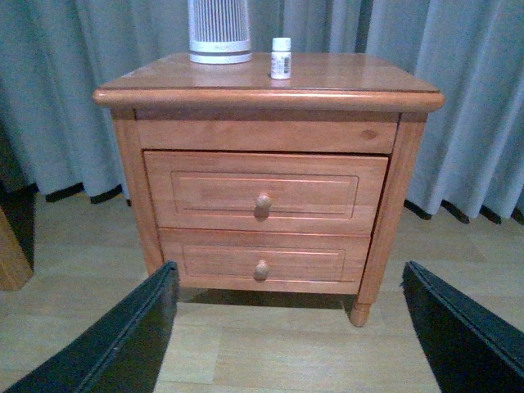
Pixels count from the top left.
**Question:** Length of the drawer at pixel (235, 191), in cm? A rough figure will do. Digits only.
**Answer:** 37

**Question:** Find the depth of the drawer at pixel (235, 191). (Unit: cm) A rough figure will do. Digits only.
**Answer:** 54

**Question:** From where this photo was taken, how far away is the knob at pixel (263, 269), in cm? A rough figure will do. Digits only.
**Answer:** 62

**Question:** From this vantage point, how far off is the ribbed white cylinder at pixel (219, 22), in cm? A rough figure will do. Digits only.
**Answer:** 59

